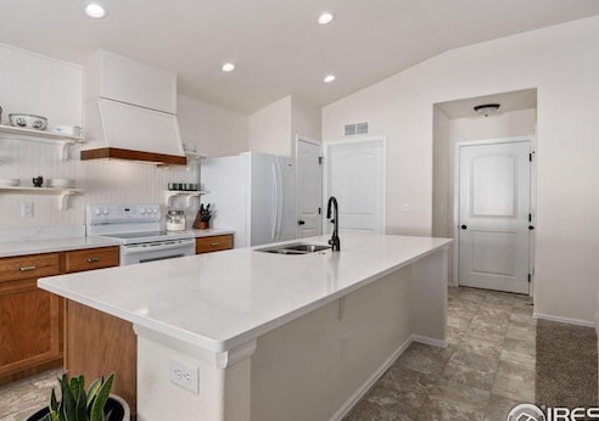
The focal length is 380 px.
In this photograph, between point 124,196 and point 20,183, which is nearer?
point 20,183

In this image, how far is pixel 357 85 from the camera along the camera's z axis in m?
4.71

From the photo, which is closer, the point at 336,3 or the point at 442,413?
the point at 442,413

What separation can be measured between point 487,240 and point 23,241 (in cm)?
498

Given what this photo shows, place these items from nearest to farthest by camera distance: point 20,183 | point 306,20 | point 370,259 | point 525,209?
point 370,259
point 20,183
point 306,20
point 525,209

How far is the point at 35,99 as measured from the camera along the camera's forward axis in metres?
2.74

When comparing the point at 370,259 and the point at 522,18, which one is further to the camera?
the point at 522,18

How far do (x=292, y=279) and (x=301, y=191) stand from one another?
3322 millimetres

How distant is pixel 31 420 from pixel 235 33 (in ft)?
9.45

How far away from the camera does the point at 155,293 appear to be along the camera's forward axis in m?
1.19

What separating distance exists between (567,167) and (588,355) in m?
1.66

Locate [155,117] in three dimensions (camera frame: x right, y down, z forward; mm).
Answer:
(-1334, -858, 3339)

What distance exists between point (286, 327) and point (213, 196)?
293 cm

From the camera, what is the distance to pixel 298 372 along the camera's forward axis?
160 cm

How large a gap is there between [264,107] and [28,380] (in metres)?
3.67

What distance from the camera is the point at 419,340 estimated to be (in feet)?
9.99

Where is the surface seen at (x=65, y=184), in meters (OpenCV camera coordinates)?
(-1.83, -0.20, 2.78)

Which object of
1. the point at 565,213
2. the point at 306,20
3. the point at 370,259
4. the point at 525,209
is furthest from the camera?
the point at 525,209

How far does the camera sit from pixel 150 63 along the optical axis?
126 inches

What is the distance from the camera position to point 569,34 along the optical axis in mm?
3564

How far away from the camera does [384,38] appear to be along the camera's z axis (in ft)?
12.1

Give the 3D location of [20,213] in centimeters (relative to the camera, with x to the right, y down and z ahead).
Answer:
(-211, 2, 265)

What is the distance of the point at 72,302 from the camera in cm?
152
